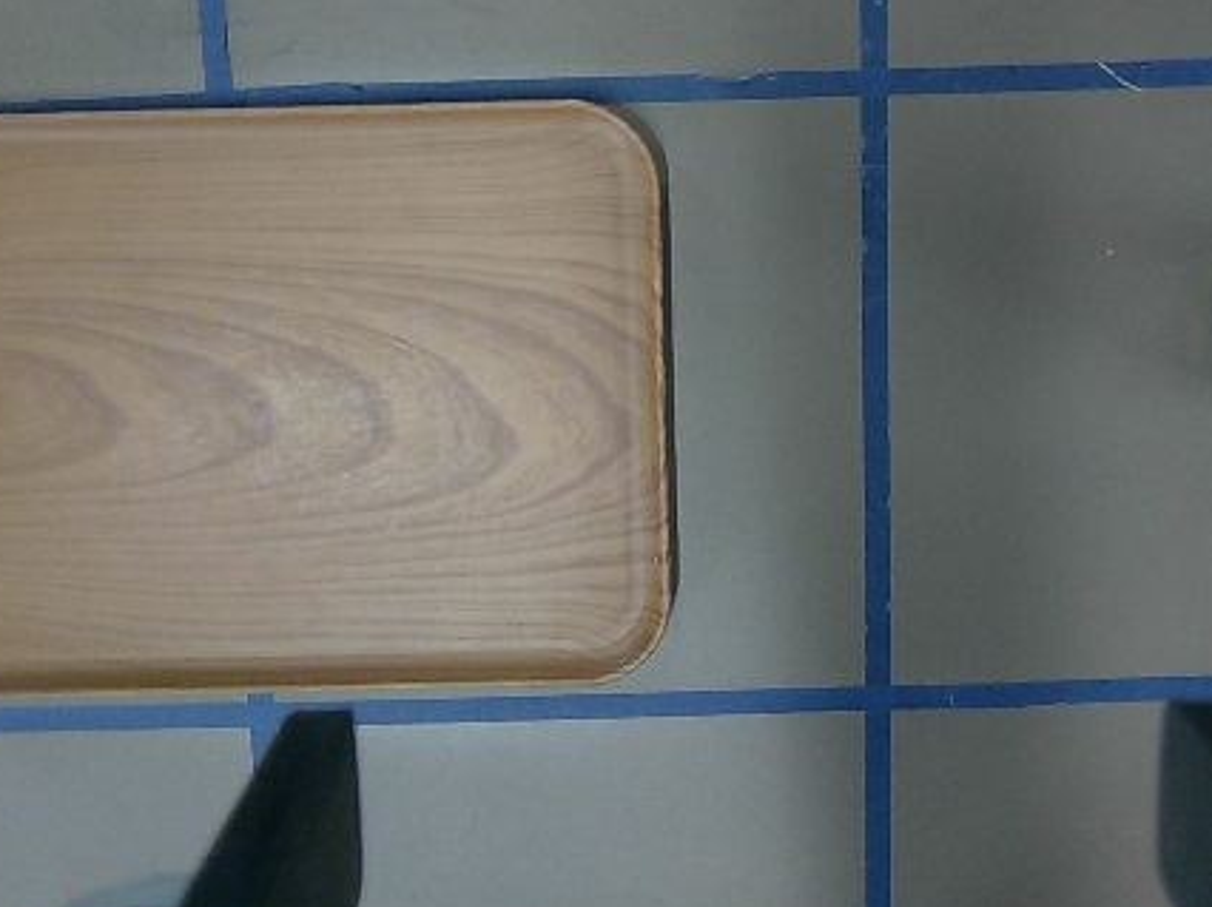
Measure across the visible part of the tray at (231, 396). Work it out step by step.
Real span ~ 22.5 cm
Opposite edges: (241, 112), (254, 686)
Apparent span = sqrt((254 - 241)**2 + (686 - 112)**2) = 574 px
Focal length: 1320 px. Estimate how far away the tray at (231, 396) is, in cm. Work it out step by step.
Distance = focal length * real span / apparent span = 1320 * 22.5 / 574 = 51.7 cm
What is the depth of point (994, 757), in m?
0.525
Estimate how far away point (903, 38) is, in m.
0.488
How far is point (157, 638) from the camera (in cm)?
51.7
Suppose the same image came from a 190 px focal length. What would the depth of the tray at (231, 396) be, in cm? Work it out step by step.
Distance = focal length * real span / apparent span = 190 * 22.5 / 574 = 7.4 cm
